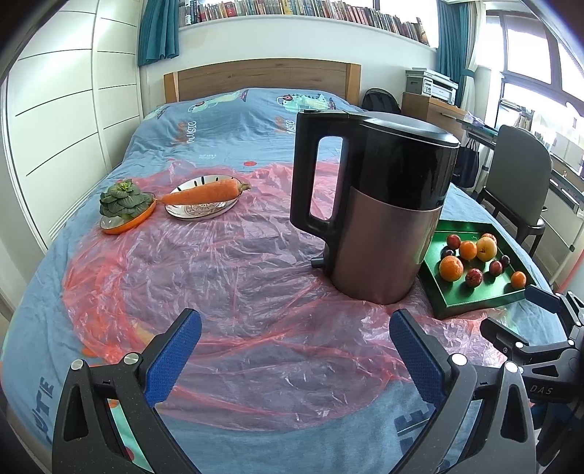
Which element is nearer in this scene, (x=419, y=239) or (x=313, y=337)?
(x=419, y=239)

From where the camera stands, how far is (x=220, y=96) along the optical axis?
1.089m

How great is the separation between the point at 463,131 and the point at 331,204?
6.252 ft

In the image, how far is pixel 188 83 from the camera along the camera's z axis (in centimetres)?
126.5

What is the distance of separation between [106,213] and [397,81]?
2.186 m

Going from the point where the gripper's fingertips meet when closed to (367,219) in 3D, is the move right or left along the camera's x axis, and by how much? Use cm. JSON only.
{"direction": "right", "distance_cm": 8.2}

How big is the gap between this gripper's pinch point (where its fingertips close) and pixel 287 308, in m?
0.163

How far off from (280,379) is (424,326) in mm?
192

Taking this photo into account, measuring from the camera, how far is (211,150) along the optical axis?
2.699 feet

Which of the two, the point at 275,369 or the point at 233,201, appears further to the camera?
the point at 233,201

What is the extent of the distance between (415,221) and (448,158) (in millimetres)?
79

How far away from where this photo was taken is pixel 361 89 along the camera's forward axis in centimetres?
146.9

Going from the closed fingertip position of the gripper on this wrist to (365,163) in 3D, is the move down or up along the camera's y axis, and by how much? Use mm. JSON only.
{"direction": "up", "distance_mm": 118}

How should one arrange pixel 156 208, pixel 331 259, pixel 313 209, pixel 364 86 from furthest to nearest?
1. pixel 364 86
2. pixel 156 208
3. pixel 313 209
4. pixel 331 259

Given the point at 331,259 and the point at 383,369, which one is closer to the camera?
the point at 383,369

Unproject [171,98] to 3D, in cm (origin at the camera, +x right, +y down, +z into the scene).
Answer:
(-96.5, -116.7, 130.1)

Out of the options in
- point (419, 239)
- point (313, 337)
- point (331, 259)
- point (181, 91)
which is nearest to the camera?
point (419, 239)

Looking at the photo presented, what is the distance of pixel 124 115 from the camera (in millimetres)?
1098

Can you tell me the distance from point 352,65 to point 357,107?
0.374 meters

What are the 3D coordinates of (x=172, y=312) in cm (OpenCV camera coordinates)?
(-17.0, 9.3, 27.2)

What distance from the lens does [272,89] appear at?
1181 millimetres

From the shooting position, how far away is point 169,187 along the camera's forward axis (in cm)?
55.4

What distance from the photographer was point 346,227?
0.883 ft

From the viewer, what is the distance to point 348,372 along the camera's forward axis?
0.216 meters

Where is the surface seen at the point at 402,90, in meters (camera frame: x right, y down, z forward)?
(0.975, -1.388, 1.469)

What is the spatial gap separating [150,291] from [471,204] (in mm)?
856

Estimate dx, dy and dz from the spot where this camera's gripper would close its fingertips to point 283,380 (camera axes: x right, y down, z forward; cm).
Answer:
(-1.0, 11.3, 8.2)
